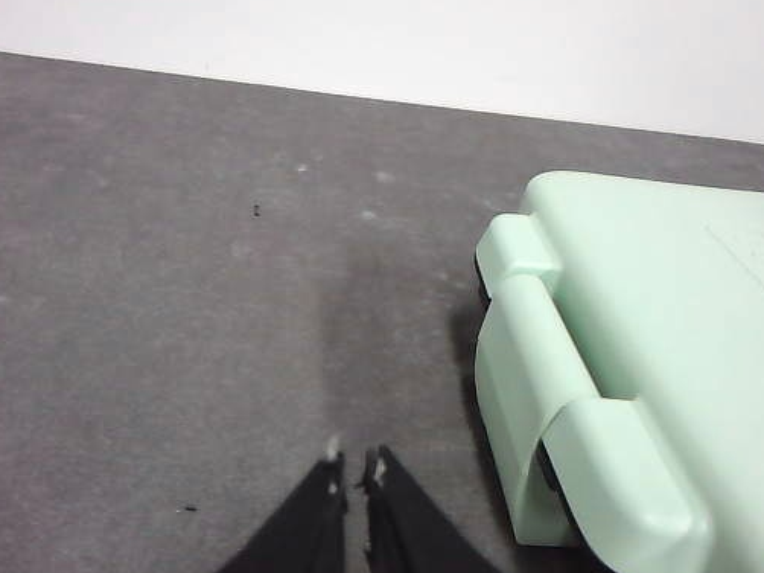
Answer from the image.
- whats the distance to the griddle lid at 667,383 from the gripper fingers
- Close to 5.0 in.
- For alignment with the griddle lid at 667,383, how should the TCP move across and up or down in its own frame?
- It's 3.6 in to the right and 1.0 in down in the gripper's frame.
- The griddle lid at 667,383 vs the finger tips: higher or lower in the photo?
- The griddle lid at 667,383 is higher in the photo.
